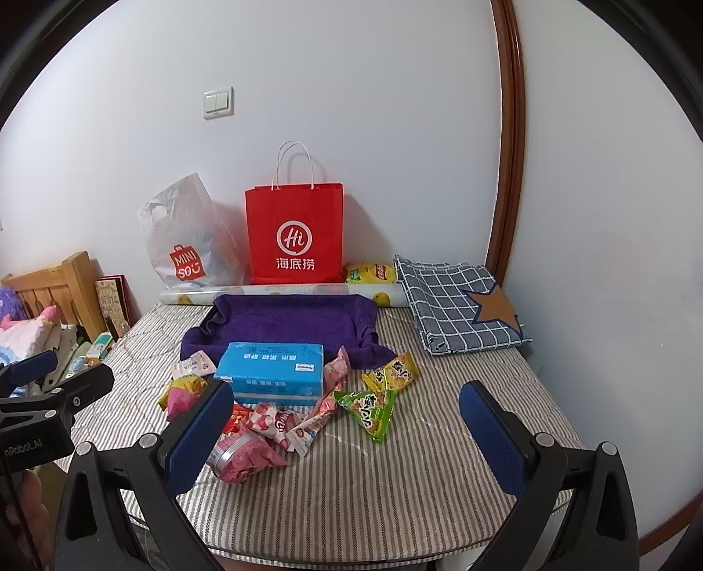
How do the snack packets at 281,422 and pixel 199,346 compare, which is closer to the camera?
The snack packets at 281,422 is nearer the lens.

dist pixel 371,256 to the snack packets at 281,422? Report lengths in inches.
Somewhere around 21.9 in.

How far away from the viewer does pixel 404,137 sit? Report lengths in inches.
Maybe 23.3 in.

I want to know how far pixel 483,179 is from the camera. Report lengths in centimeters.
Somewhere near 64.4 cm.

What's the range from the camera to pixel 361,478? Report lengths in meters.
Depth: 0.275 m.

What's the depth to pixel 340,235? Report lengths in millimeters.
It's 608 mm away.

